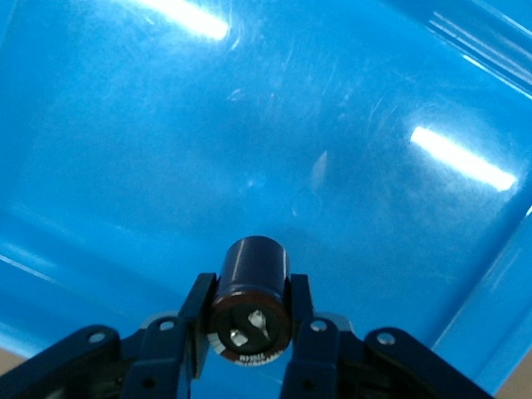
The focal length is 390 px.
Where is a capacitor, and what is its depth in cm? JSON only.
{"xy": [251, 298], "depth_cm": 12.8}
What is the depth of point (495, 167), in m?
0.208
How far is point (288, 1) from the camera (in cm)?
18.5
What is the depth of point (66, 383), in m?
0.094
